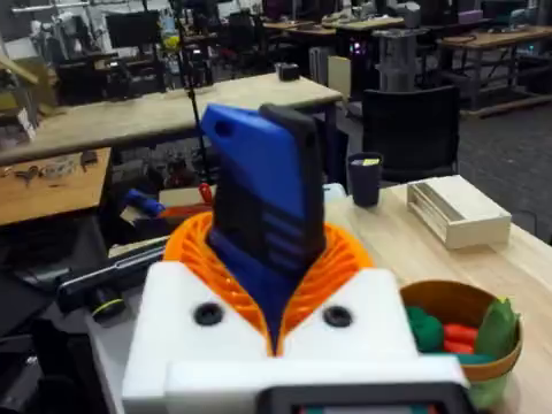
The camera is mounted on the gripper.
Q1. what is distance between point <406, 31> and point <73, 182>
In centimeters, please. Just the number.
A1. 318.1

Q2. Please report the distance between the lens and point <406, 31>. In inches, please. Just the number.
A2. 144.7

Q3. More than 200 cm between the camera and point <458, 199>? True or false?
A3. false

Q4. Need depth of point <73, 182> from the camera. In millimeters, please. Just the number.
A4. 1576

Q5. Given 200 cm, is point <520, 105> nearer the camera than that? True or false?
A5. false

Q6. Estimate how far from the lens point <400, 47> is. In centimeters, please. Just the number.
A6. 372.1

